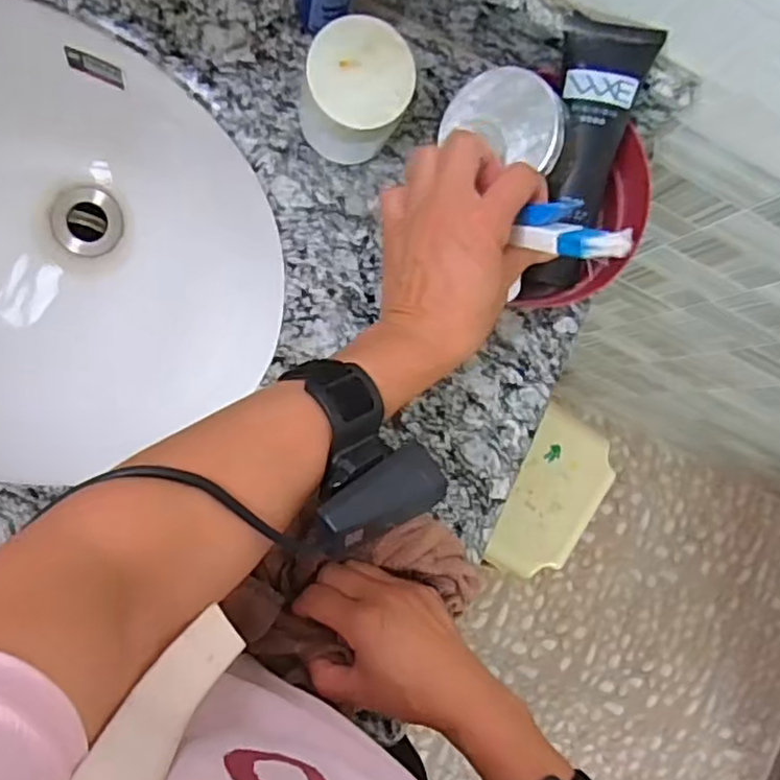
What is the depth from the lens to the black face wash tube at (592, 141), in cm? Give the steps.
Opposite edges: (615, 22), (563, 292)
Physical span parallel to the image plane ≈ 18.0 cm
Span in pixels = sqrt((615 - 563)^2 + (292 - 22)^2) = 275 px
Focal length ≈ 660 px
Depth = focal length * physical span / span in pixels = 660 * 18.0 / 275 = 43.2 cm
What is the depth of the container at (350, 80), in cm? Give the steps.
Opposite edges: (355, 14), (355, 165)
Physical span parallel to the image plane ≈ 9.7 cm
Span in pixels = 165 - 14 = 151 px
Depth = focal length * physical span / span in pixels = 660 * 9.7 / 151 = 42.4 cm
